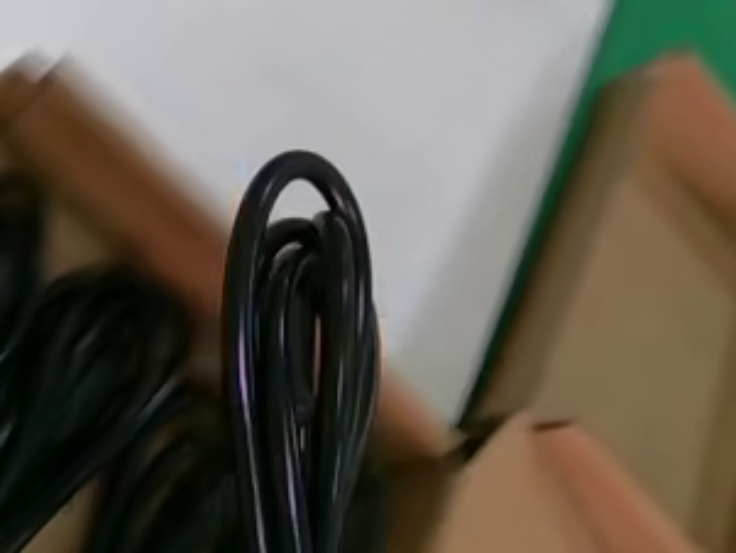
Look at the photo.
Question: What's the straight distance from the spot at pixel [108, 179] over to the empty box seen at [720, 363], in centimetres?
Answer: 38.3 cm or so.

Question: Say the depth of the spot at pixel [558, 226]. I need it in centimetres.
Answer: 46.9 cm, roughly.

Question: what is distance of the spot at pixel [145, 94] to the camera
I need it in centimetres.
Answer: It's about 34.2 cm away.

